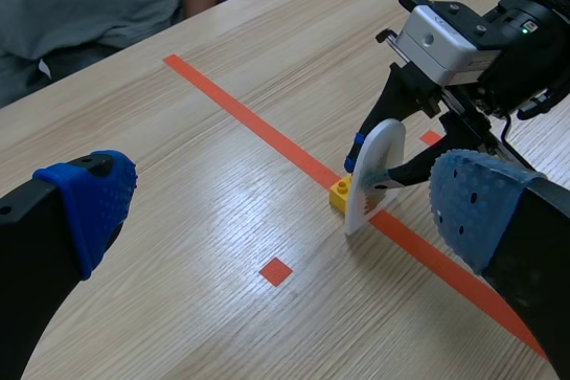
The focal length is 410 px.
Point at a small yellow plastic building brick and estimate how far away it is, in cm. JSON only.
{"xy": [338, 195], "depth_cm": 34.4}
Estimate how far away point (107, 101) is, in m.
0.47
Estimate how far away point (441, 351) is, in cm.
27.7
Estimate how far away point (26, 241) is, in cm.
7.6
